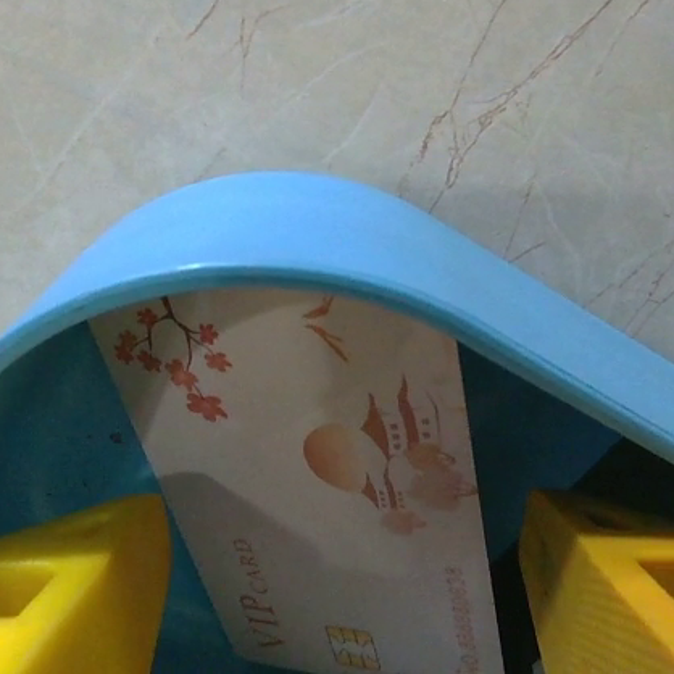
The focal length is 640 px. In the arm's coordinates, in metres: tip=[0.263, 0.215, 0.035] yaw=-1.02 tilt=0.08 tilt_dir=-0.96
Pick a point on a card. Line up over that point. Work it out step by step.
Card: at (300, 416)
Where the gripper would land: (343, 514)
Error right in the picture ≈ -0.006 m
Error up in the picture ≈ 0.018 m
Picture right, in the arm's axes = (cos(yaw), sin(yaw)) = (cos(-1.02), sin(-1.02)) = (0.523, -0.852)
Picture up, in the arm's axes = (-sin(yaw), cos(yaw)) = (0.852, 0.523)
Move = error right × picture right + error up × picture up = -0.006 × (0.523, -0.852) + 0.018 × (0.852, 0.523) = (0.012, 0.015) m
New position = tip + move = (0.263, 0.215) + (0.012, 0.015) = (0.275, 0.230) m
Length of the move = √(0.012² + 0.015²) = 0.019 m
Lined up before the move (within 0.02 m)? 0.019 < 0.02, so yes
